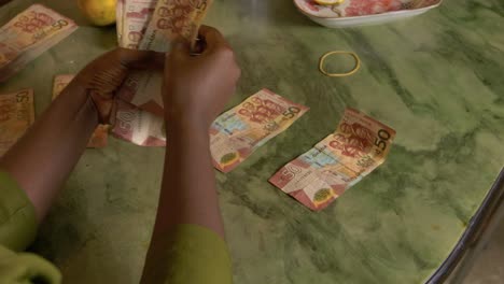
Q: Along the viewing direction, how far away is the banknote on table located at x=336, y=161? A rough figure will do.
A: 37 inches.
